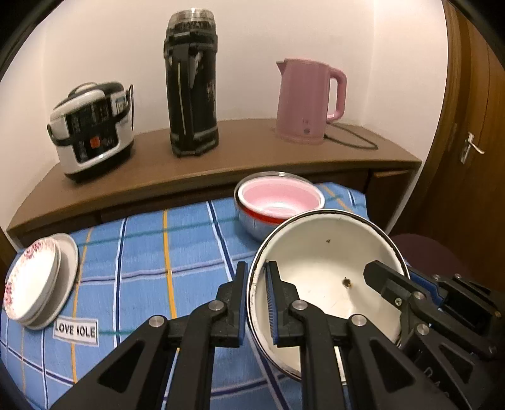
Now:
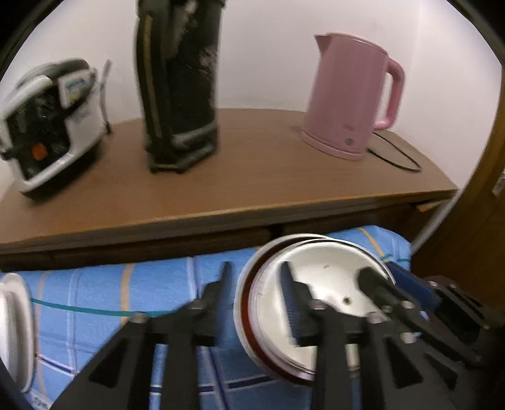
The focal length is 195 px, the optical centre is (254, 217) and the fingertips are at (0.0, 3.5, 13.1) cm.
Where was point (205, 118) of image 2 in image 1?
[211, 123]
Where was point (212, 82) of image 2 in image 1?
[213, 102]
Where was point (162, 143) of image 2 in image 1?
[184, 139]
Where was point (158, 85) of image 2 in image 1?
[185, 103]
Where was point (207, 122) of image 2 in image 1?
[212, 126]
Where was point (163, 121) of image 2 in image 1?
[187, 125]
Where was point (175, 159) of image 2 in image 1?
[194, 147]
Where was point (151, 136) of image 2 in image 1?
[179, 134]
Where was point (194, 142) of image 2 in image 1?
[205, 137]
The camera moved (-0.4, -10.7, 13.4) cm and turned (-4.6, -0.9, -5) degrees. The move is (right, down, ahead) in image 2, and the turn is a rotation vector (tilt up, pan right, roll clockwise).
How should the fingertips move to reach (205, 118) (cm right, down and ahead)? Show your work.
Match in image 1: (211, 123)
Lens distortion: too large to triangulate
Estimated depth ≈ 22.0 cm
Right of the camera ≈ -6.2 cm
Down from the camera ≈ -12.7 cm
Offset = (right, down, depth) - fingertips = (-6.2, -12.7, 22.0) - (0.0, 3.5, 13.1) = (-6.2, -16.2, 8.9) cm
Would the fingertips close on that exact spot? no
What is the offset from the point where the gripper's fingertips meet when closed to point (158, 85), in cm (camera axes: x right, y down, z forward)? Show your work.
Match in image 1: (185, 103)
Lens distortion: too large to triangulate
Estimated depth ≈ 14.4 cm
Right of the camera ≈ -9.6 cm
Down from the camera ≈ -13.2 cm
Offset = (right, down, depth) - fingertips = (-9.6, -13.2, 14.4) - (0.0, 3.5, 13.1) = (-9.6, -16.7, 1.3) cm
Would the fingertips close on that exact spot? no
